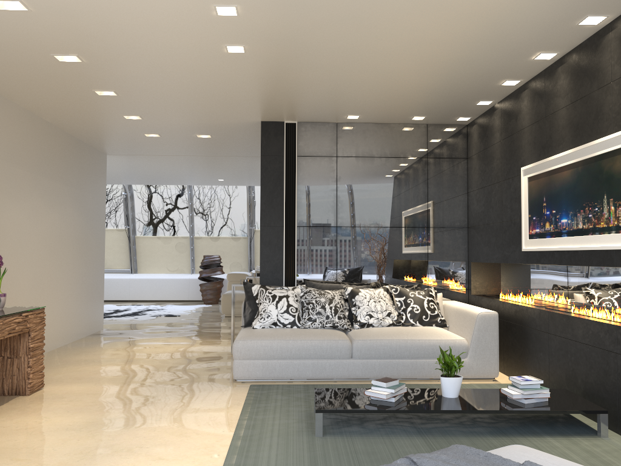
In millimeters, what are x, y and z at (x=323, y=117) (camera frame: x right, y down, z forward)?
(158, -1397, 6502)

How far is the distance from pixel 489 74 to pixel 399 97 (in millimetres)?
1009

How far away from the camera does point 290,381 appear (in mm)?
5218

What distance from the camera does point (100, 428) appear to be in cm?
381

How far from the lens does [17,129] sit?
236 inches

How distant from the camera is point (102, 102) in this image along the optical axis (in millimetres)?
5918

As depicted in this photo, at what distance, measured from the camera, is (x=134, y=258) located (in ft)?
47.2

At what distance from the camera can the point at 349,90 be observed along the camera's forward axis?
5.44m

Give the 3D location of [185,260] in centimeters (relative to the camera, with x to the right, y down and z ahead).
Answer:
(-337, 74, 1448)

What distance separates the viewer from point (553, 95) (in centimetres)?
463

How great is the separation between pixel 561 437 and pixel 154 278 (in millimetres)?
11883

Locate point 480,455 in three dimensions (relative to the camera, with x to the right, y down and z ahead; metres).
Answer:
(0.66, 0.86, 2.08)

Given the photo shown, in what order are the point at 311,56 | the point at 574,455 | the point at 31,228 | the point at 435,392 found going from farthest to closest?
1. the point at 31,228
2. the point at 311,56
3. the point at 435,392
4. the point at 574,455

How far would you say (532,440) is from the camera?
3565 mm

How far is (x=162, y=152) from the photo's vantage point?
878cm

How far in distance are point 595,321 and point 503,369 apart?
185 centimetres

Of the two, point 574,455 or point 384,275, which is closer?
point 574,455

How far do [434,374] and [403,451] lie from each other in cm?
200

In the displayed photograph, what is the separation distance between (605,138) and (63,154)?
253 inches

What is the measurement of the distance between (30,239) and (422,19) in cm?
505

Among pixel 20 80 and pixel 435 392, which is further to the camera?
pixel 20 80

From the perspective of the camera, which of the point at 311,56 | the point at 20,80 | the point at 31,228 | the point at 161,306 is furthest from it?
the point at 161,306

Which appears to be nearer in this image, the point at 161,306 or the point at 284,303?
the point at 284,303
